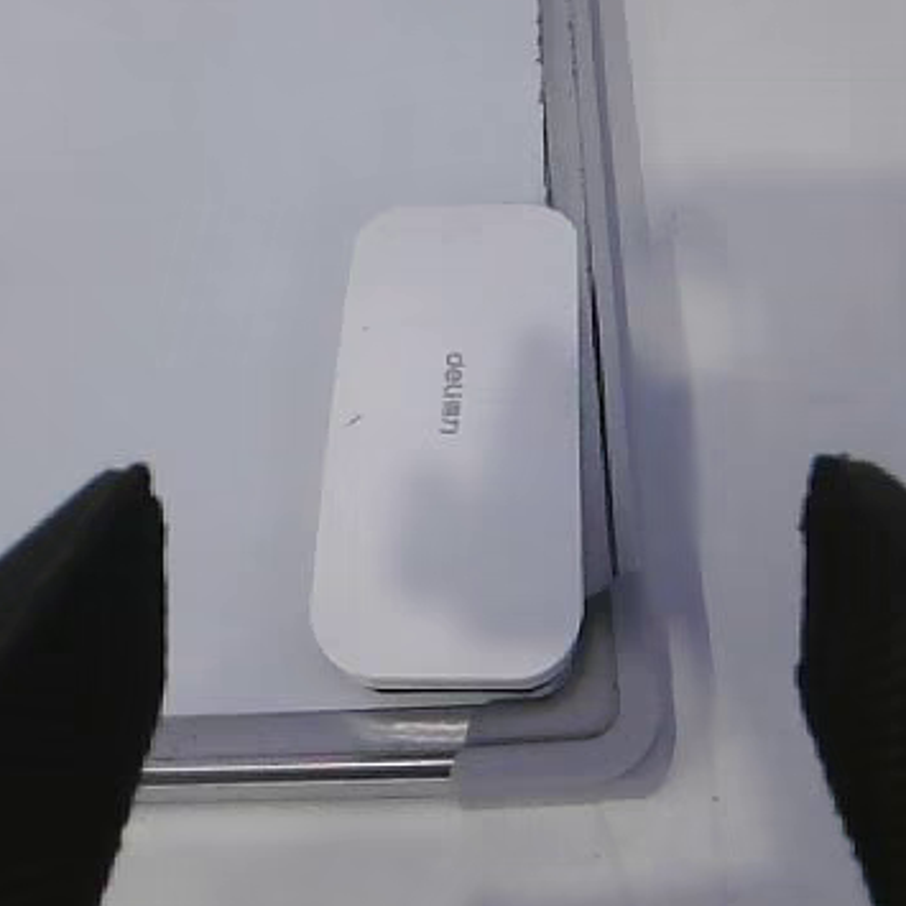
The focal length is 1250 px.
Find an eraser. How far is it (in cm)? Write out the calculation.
Location: (450, 445)
Opposite edges: (325, 450), (580, 450)
Apparent size = 580 - 325 = 255 px
Real size ~ 6.1 cm
Distance = focal length * real size / apparent size = 1250 * 6.1 / 255 = 29.9 cm
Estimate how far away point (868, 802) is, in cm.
10.3
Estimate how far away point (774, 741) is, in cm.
28.6
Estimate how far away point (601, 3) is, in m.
0.430
